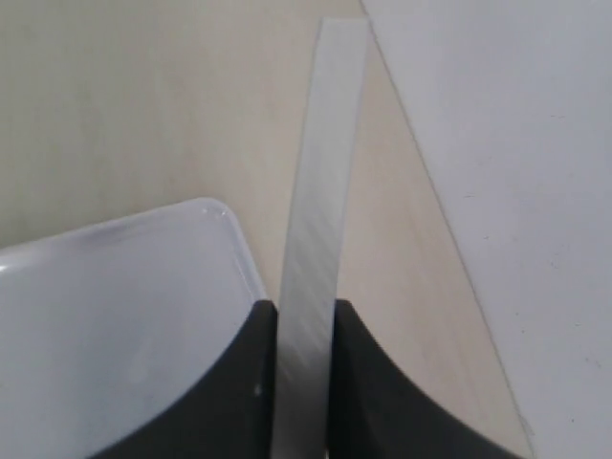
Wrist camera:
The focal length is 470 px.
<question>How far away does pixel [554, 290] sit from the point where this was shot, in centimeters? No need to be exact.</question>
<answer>50 cm</answer>
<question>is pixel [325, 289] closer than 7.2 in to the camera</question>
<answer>Yep</answer>
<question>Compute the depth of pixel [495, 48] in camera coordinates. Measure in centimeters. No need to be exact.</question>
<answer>50 cm</answer>
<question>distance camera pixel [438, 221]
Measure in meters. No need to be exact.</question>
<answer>0.60 m</answer>
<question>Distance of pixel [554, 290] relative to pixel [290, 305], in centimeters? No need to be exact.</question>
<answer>47 cm</answer>
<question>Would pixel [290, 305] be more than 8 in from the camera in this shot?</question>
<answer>Nope</answer>
